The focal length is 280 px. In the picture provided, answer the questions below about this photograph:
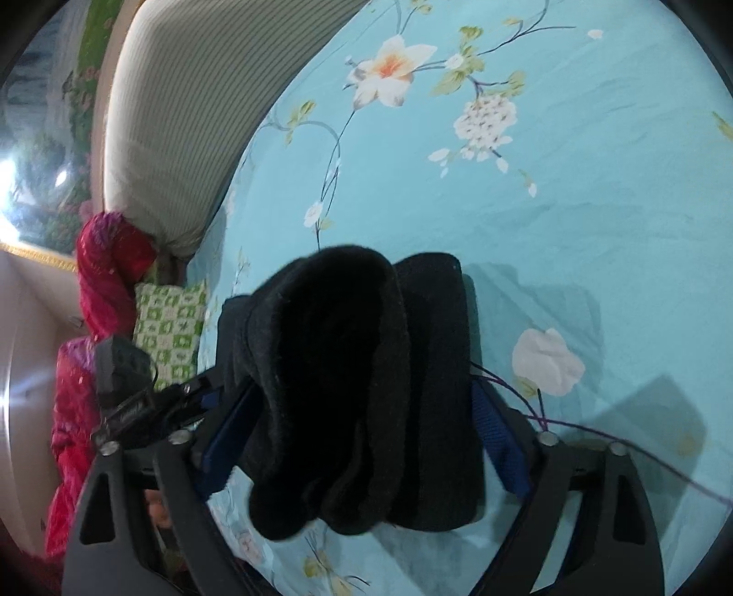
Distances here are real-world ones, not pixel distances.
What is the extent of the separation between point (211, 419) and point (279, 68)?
1.524 ft

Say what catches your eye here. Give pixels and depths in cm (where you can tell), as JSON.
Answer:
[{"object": "purple thread", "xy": [578, 426]}, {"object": "red garment", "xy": [109, 274]}, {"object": "green-checked cushion", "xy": [170, 330], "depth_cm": 55.3}]

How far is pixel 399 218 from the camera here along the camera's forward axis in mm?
178

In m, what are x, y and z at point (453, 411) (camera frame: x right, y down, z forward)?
(0.034, 0.041, 0.099)

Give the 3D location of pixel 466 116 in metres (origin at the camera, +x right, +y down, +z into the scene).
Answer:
(0.067, -0.123, 0.147)

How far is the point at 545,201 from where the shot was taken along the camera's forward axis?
0.103 m

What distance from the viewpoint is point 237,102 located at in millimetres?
347

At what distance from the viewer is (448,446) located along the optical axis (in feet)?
0.312

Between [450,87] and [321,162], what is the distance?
0.532 ft

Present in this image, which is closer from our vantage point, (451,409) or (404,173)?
(451,409)

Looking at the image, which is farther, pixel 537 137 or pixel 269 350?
pixel 537 137

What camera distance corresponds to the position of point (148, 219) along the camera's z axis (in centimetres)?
53.9

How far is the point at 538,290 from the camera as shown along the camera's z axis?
0.102 m

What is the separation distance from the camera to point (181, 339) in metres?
0.554

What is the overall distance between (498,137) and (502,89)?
0.041m

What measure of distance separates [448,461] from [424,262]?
0.084 m

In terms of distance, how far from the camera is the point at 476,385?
0.101 meters
